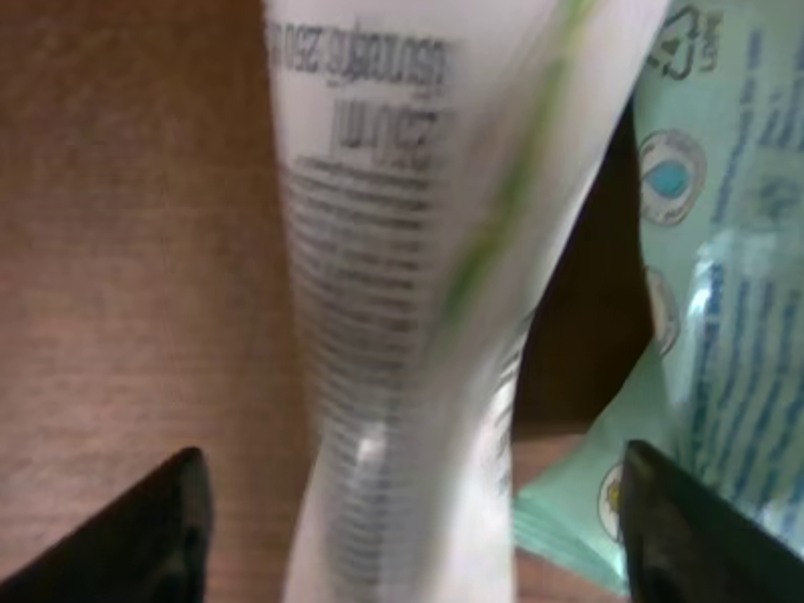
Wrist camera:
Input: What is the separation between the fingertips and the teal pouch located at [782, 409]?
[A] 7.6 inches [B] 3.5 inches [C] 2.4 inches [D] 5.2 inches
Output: C
